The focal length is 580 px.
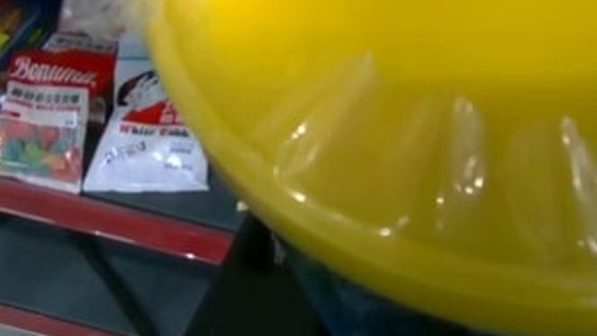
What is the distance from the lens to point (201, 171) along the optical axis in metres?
0.697

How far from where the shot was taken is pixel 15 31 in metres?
0.799

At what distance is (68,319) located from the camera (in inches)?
41.55

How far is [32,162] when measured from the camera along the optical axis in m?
0.720

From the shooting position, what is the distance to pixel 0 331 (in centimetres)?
111.5

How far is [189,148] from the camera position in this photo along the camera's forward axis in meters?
0.702

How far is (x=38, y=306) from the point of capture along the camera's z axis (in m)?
1.067

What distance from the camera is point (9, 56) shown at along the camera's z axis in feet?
2.569

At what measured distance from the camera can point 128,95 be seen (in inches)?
28.61
